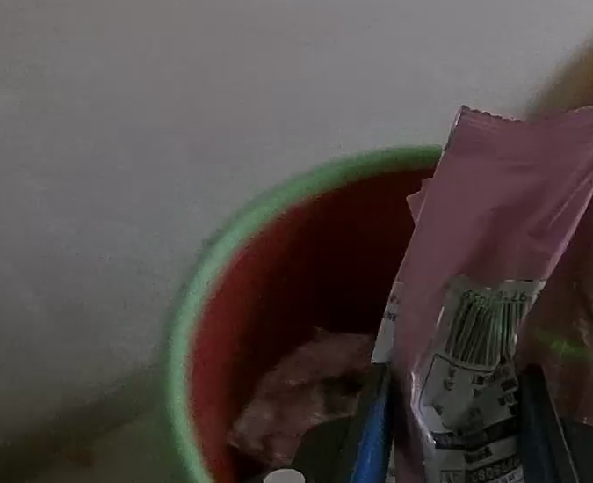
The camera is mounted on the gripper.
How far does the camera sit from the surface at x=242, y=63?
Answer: Its depth is about 0.371 m.
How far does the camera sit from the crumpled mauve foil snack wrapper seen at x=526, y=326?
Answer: Its depth is about 0.102 m.
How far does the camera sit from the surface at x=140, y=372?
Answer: Its depth is about 0.607 m.
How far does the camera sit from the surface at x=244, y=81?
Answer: Its depth is about 0.385 m.
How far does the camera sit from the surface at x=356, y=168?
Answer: Its depth is about 0.276 m.
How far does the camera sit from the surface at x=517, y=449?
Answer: Its depth is about 0.094 m.
